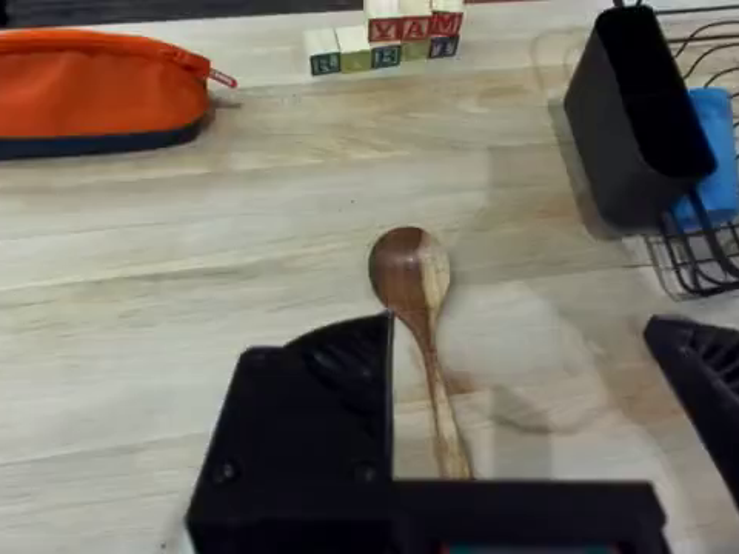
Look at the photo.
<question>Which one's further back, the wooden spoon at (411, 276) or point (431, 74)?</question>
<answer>point (431, 74)</answer>
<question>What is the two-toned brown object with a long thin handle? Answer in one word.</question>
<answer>Spoon</answer>
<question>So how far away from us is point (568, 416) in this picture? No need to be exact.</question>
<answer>around 452 millimetres</answer>
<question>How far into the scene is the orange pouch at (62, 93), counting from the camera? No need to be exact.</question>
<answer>around 465 millimetres</answer>
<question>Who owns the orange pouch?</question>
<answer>Can't tell from the photo.</answer>
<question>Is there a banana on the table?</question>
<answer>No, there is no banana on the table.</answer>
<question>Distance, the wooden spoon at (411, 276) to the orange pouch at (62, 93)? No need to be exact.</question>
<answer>around 319 millimetres</answer>
